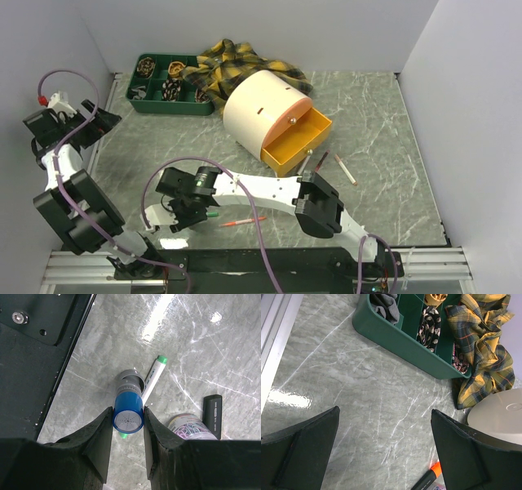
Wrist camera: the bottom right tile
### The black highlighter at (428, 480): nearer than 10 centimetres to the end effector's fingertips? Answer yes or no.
No.

